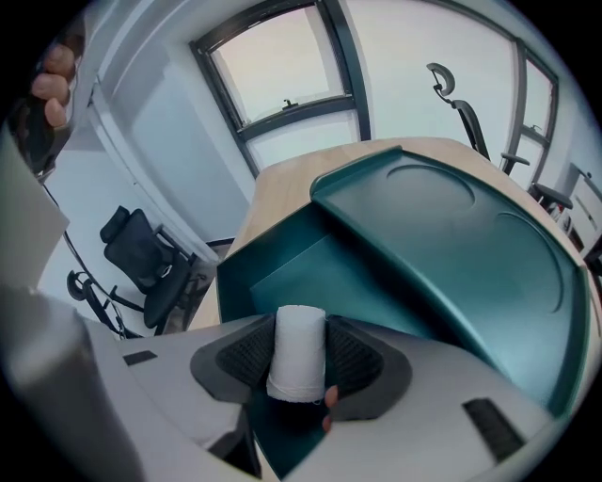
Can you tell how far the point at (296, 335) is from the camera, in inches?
Looks like 3.4 in.
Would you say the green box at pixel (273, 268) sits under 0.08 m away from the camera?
No.
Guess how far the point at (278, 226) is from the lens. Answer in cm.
13.4 cm from the camera.
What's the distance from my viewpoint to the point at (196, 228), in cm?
Around 131.2 cm.
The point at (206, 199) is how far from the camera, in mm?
Its depth is about 1012 mm.
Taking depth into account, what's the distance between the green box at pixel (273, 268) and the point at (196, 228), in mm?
My estimate is 1611 mm.
